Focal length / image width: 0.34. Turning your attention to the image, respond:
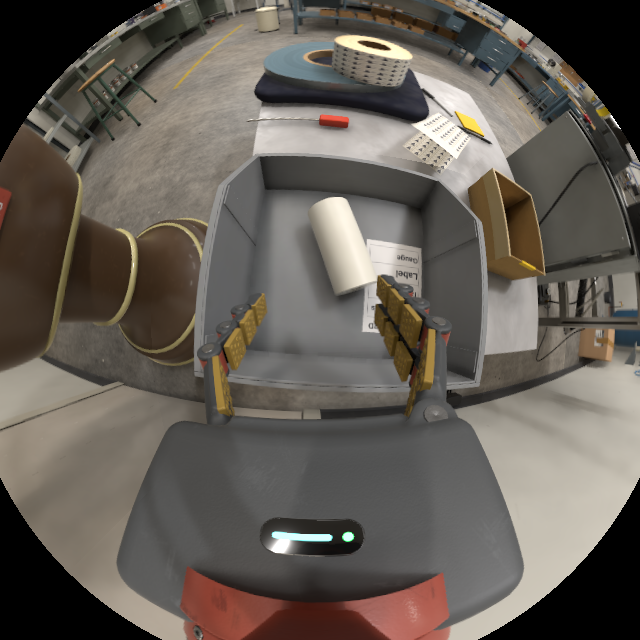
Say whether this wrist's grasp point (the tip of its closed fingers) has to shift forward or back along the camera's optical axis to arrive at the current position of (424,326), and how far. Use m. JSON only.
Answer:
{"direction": "back", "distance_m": 0.068}

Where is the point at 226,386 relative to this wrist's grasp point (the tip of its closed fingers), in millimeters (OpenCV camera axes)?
(-45, 41, -76)

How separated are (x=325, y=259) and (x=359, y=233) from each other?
60mm

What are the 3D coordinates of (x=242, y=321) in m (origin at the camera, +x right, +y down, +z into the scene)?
(-0.051, 0.001, 0.134)

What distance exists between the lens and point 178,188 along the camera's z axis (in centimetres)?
73.5

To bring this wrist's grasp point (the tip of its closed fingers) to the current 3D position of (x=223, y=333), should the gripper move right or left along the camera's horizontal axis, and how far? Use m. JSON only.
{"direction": "left", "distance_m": 0.060}

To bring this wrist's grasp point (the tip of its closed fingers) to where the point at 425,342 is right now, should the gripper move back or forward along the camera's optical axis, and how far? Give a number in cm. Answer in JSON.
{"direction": "back", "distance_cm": 8.1}

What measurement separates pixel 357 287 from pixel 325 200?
0.13 m

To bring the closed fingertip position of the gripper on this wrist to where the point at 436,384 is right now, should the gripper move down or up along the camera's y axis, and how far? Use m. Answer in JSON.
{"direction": "down", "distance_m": 0.032}

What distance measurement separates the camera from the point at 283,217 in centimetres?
32.1

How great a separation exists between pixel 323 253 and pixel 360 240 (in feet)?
0.18

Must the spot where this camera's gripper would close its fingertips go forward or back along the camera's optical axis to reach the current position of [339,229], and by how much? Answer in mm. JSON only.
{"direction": "forward", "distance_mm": 94}

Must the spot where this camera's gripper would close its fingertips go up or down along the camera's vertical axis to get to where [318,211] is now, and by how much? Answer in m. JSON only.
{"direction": "up", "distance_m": 0.139}

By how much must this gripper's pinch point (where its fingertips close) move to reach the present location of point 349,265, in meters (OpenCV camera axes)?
(0.037, -0.059, 0.095)

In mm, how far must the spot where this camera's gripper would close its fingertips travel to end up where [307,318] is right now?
157

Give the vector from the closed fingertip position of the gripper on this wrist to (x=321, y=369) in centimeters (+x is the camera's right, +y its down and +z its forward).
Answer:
(0.1, 6.5, 6.7)

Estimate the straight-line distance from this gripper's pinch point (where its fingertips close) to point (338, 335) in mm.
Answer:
164

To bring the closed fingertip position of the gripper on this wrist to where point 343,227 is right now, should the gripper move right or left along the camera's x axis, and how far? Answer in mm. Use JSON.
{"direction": "right", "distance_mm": 30}

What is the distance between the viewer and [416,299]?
0.395ft

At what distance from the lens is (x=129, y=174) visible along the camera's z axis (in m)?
0.71
